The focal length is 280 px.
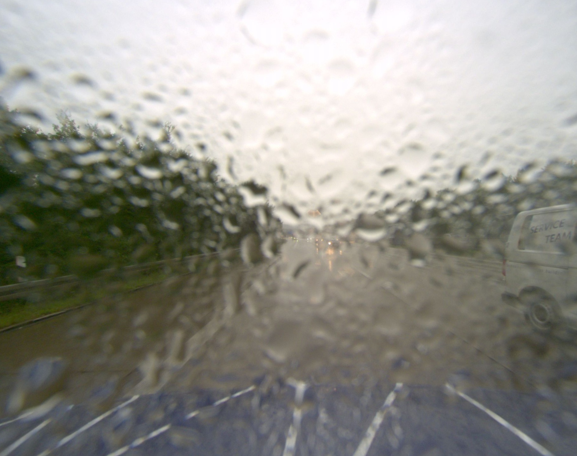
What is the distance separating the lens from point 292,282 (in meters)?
10.4

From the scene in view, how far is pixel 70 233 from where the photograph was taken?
12.4m

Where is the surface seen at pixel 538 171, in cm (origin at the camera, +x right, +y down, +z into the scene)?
(4387, -987, 4720)

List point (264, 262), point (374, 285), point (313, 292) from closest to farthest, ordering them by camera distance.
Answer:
1. point (313, 292)
2. point (374, 285)
3. point (264, 262)

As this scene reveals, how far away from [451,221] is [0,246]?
76.6m

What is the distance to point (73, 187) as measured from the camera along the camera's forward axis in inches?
477

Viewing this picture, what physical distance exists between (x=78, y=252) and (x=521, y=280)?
14590mm

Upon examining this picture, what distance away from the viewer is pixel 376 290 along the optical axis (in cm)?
840

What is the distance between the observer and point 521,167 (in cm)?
5490

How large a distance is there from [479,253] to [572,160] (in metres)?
55.7

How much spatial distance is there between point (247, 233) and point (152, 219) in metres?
26.0

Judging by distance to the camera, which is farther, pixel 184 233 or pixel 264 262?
pixel 184 233

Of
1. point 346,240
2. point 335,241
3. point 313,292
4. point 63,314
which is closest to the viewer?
point 63,314

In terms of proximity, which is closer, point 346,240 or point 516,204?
point 516,204

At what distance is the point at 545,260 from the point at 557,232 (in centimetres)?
49

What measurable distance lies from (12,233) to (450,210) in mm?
80299

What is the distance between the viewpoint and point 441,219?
71010 millimetres

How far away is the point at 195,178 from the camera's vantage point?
79.2 feet

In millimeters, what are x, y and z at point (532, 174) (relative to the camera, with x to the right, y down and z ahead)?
(43997, -9608, 48582)

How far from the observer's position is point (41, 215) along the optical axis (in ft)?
35.8

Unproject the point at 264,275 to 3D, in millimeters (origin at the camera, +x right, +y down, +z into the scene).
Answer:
(-1034, 2159, 12572)

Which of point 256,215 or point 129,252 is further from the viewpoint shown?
point 256,215

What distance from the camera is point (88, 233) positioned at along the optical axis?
530 inches
